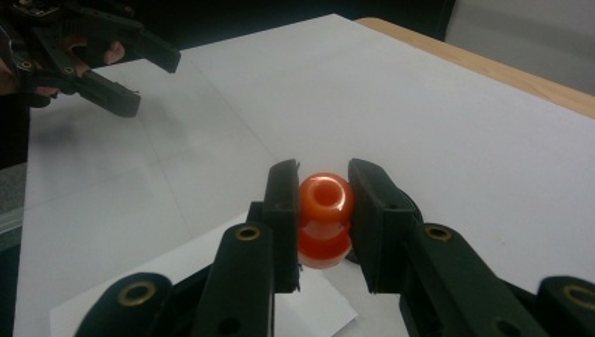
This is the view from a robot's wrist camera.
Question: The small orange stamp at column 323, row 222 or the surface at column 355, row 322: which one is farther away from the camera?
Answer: the surface at column 355, row 322

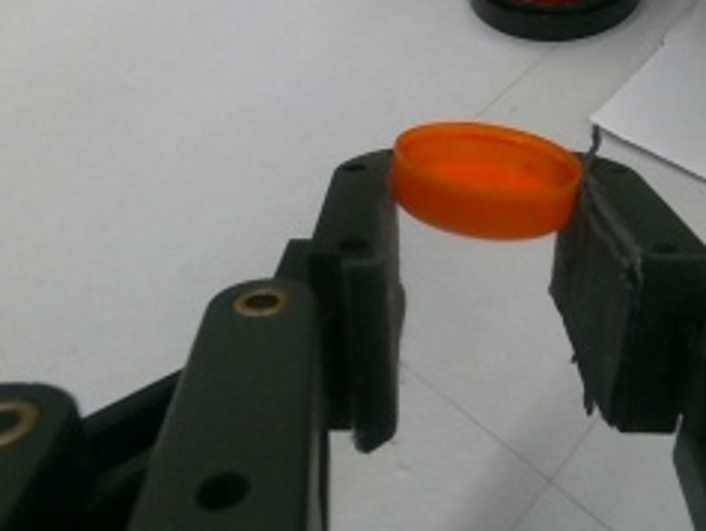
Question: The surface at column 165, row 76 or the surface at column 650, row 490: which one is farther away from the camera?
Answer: the surface at column 165, row 76

